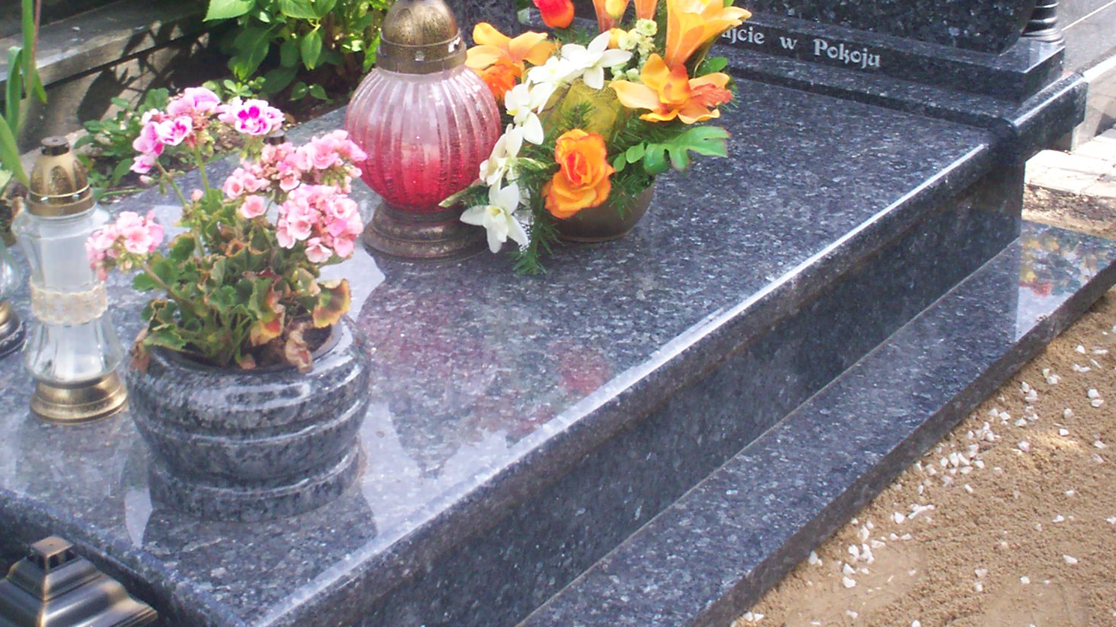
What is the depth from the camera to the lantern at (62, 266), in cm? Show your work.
Edge pixels: (53, 136), (80, 420)
Real span parallel to the image plane ≈ 30.7 cm
Span in the image = √((80 − 53)² + (420 − 136)²) = 285 px
Focal length ≈ 2000 px
Distance from the camera = focal length × real span / span in the image = 2000 × 30.7 / 285 = 215.4 cm
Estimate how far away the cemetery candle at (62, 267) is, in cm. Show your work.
Edge pixels: (54, 136), (80, 420)
Real span parallel to the image plane ≈ 30.8 cm
Span in the image = √((80 − 54)² + (420 − 136)²) = 285 px
Distance from the camera = focal length × real span / span in the image = 2000 × 30.8 / 285 = 216.1 cm
